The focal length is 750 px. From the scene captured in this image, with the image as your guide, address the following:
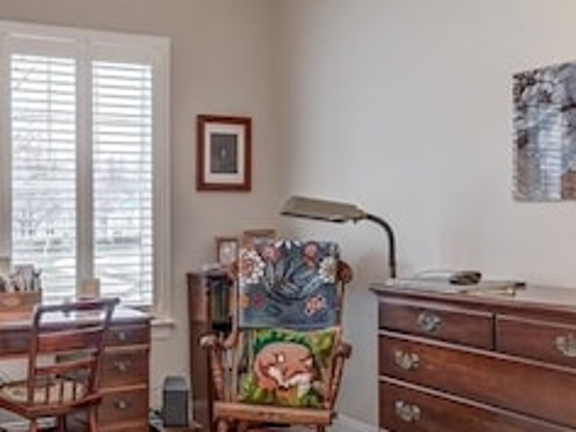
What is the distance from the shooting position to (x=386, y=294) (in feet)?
10.5

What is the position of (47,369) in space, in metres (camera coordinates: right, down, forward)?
(-1.09, 0.70, 3.23)

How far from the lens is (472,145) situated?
12.4 ft

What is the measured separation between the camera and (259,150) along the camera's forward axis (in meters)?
4.94

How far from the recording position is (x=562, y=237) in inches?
133

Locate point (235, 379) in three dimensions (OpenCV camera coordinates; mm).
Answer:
(-283, 832, 3812)

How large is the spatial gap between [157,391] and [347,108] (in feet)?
6.67

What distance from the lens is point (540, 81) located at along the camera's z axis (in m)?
3.46

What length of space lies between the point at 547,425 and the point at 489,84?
1.67 metres

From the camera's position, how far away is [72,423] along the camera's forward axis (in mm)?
3734

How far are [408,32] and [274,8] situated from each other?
122 centimetres

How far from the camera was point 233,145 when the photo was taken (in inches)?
189

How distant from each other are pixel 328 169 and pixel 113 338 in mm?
1731

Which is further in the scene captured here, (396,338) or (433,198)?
(433,198)

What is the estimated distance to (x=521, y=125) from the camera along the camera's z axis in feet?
11.6

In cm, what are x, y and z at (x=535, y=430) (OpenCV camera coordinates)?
(78, 71, 266)

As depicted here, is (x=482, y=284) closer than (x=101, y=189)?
Yes

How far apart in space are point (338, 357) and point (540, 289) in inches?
37.2

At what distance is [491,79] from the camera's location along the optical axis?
3680 mm

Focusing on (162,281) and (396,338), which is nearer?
(396,338)

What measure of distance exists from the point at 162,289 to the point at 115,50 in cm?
147
